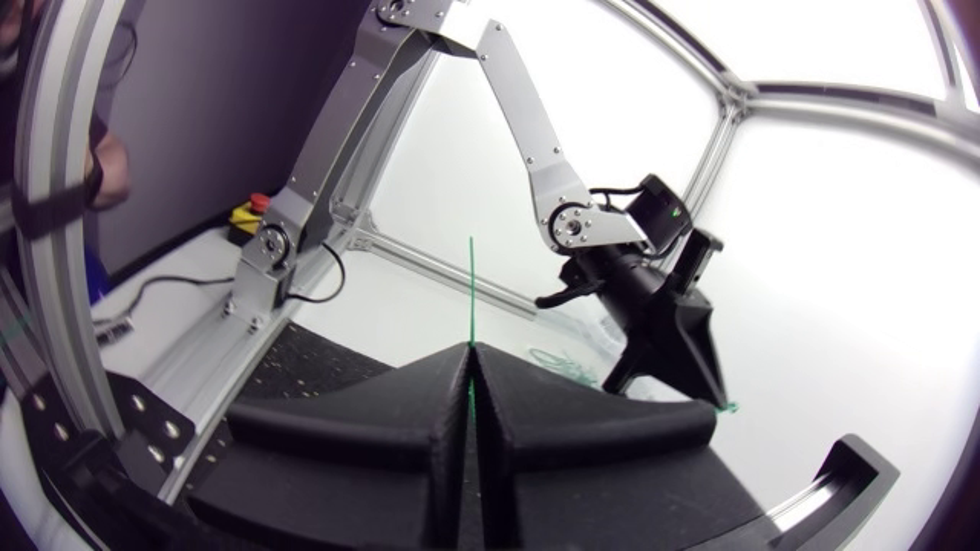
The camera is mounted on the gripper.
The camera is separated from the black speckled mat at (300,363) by 14.1 inches.
